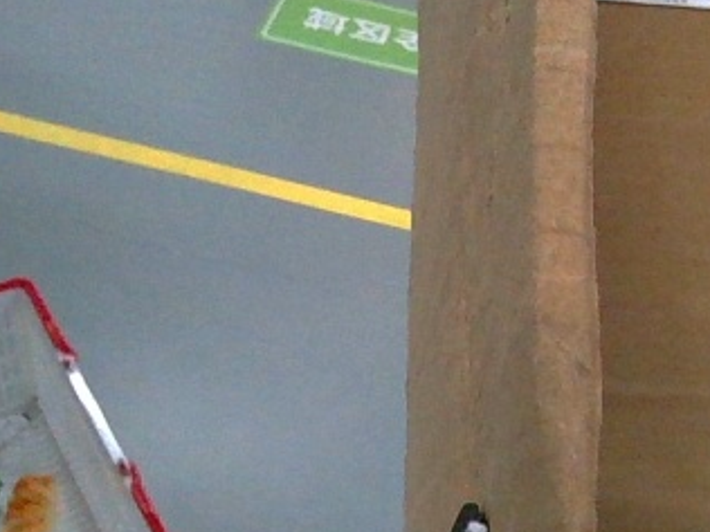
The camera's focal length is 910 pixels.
For point (37, 512) versus point (558, 245), closer to the camera is point (558, 245).
Point (614, 380) lies at roughly 10 in from the camera.
Along the camera's viewing axis, point (695, 331) is 11 in out.
Seen from the camera, point (636, 393) lies at a depth of 10 in.
Checking point (686, 342) against point (124, 510), the one with less depth is point (686, 342).
The vector from point (124, 510) to point (37, 512) has a length of 7 in.
